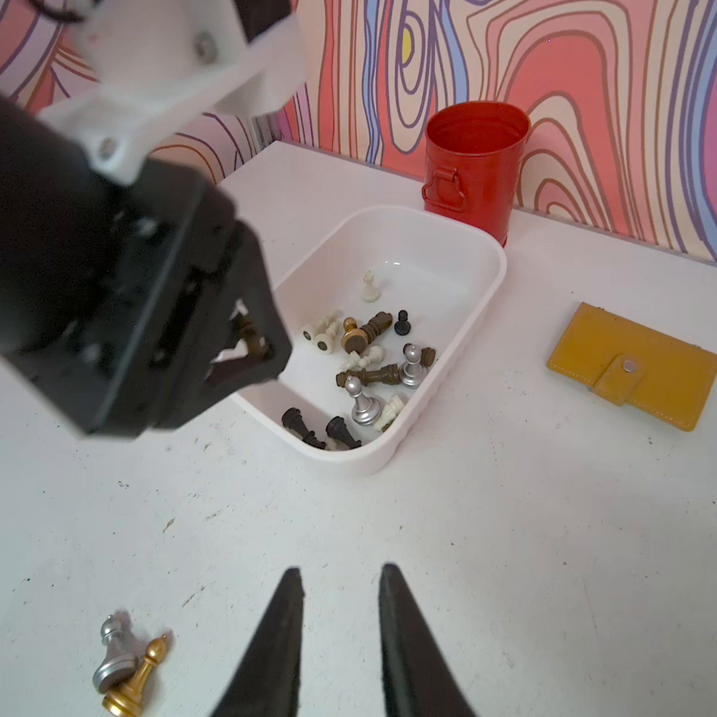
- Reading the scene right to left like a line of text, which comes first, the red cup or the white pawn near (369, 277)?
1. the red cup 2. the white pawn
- 1.
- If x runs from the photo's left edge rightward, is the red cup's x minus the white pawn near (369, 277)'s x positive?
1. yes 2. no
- 1.
